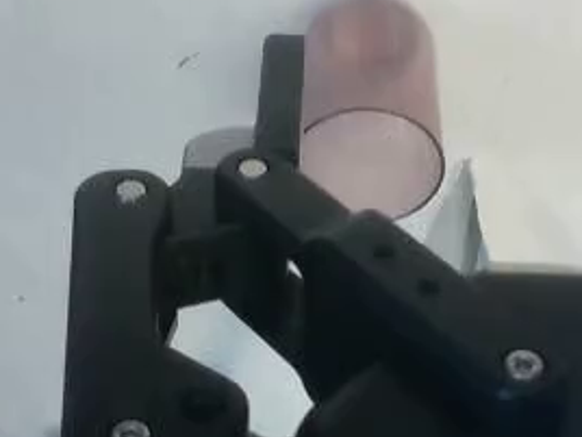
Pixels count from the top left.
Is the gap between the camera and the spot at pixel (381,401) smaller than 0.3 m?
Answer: yes
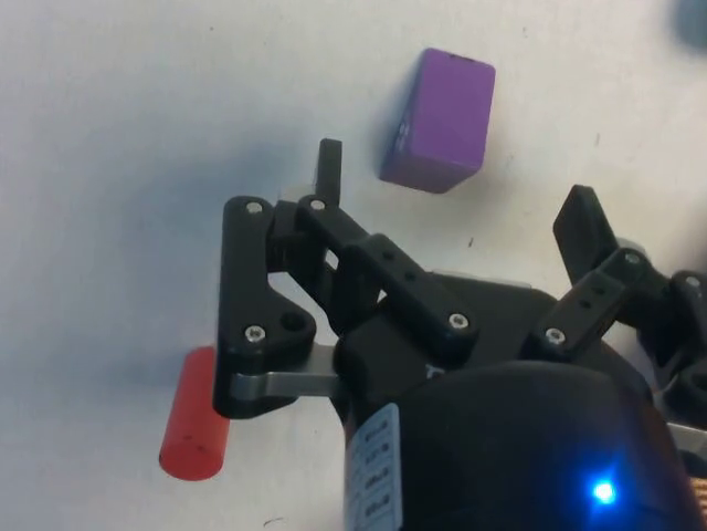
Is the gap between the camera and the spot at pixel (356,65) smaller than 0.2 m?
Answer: no
